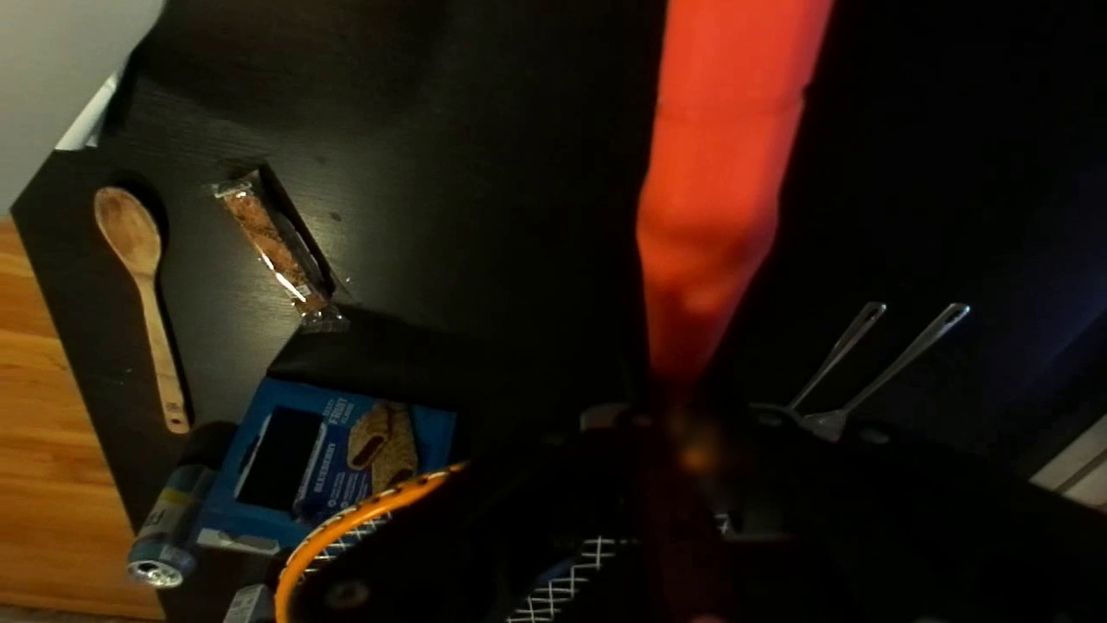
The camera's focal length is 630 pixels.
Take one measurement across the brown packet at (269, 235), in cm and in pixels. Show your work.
True span ≈ 16.5 cm
Edge pixels: (233, 180), (333, 331)
Span in pixels = √((333 − 233)² + (331 − 180)²) = 181 px
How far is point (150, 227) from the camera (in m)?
0.525
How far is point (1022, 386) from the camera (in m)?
0.647
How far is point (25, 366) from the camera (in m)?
1.873
